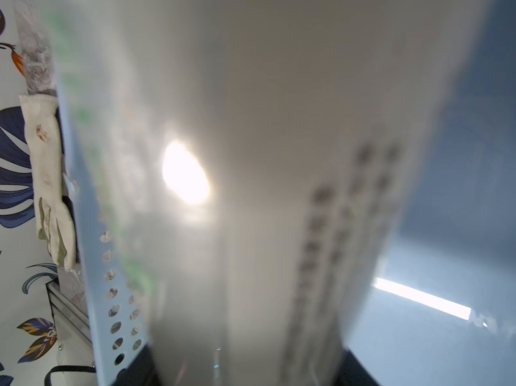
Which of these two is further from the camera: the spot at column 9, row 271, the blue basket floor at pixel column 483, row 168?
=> The spot at column 9, row 271
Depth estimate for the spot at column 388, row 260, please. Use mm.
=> ~130 mm
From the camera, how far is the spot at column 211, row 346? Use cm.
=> ~6.4 cm
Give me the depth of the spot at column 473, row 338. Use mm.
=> ~117 mm
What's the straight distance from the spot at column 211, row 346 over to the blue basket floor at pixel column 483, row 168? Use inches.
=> ~5.3 in
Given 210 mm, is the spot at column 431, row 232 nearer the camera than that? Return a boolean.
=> True
